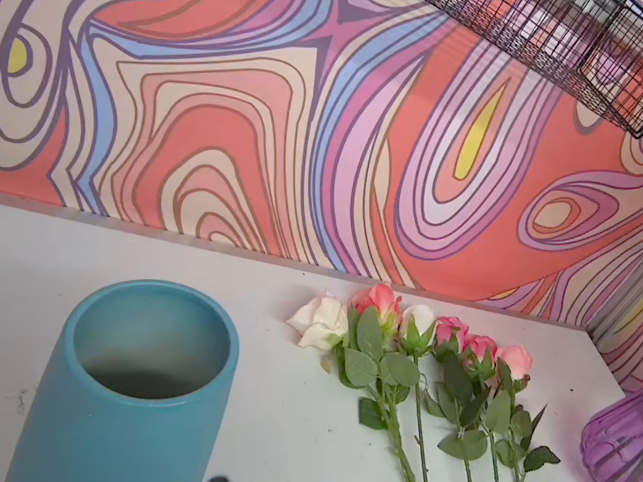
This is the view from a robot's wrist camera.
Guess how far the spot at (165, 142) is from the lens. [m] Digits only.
0.606
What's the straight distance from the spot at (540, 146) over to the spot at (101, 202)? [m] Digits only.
0.557
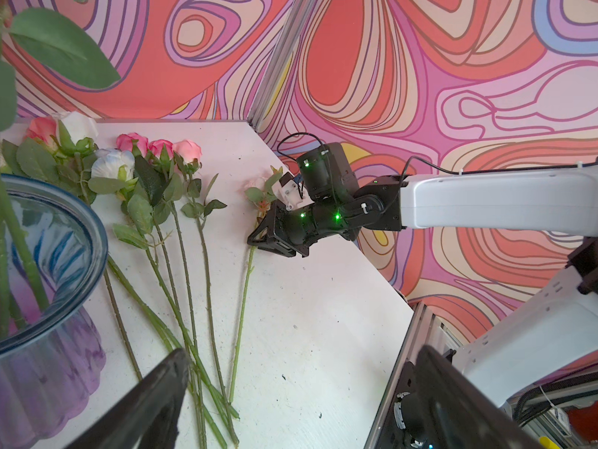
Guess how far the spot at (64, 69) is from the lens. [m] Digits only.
0.122
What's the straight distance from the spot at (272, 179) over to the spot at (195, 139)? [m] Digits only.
0.221
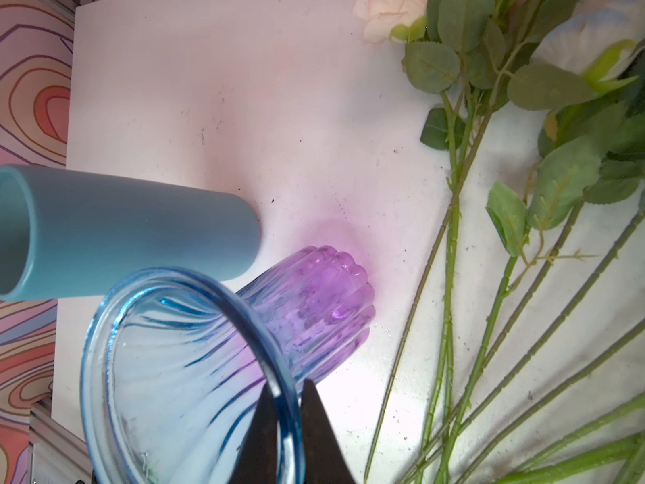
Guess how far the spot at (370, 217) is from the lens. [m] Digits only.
0.287
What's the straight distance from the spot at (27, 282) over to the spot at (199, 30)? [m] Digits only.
0.364
